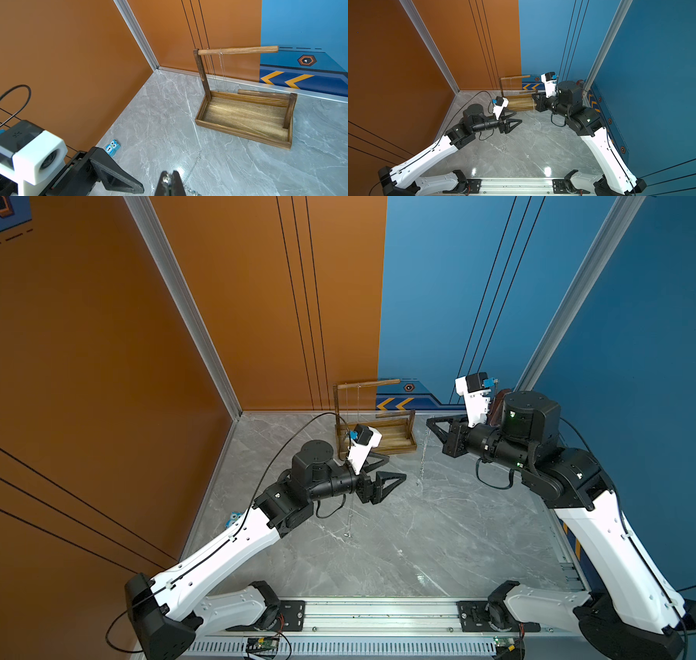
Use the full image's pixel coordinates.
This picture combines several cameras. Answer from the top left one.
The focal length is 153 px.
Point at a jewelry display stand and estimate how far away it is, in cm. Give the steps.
Location: (244, 119)
Opposite edges: (203, 99), (296, 97)
Size in pixels = sqrt((296 - 203)**2 + (99 - 97)**2) = 93 px
Real size ~ 32.1 cm
Distance = focal length * real size / size in pixels = 153 * 32.1 / 93 = 52.8 cm
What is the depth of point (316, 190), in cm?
38.6
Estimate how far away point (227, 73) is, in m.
0.740
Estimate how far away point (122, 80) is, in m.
0.869
